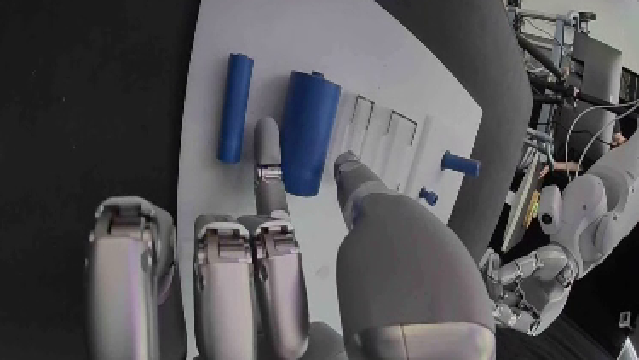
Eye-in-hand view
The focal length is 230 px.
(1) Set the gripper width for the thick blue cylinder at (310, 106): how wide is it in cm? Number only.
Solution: 2.9
